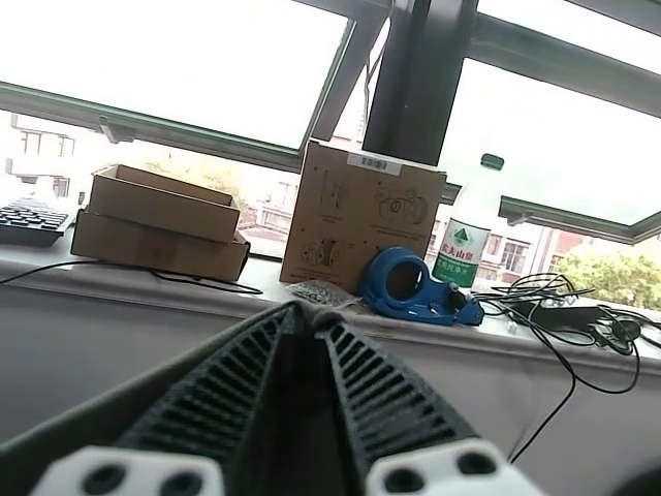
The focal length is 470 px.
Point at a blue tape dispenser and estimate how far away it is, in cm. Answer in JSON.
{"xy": [414, 290], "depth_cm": 67.5}
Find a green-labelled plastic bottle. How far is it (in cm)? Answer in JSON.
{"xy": [464, 242], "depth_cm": 72.7}
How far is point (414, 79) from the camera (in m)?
0.80
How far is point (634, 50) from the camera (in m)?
0.88
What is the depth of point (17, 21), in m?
0.77
